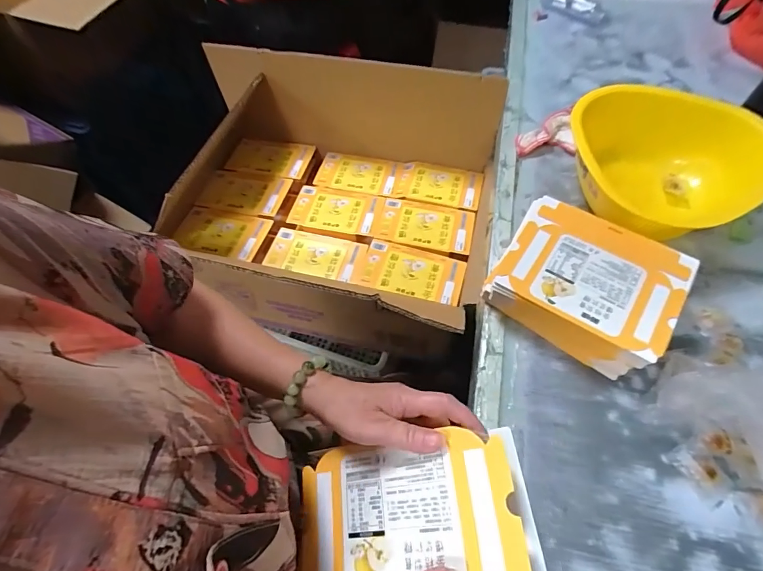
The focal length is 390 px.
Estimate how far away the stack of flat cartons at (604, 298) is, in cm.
43.8
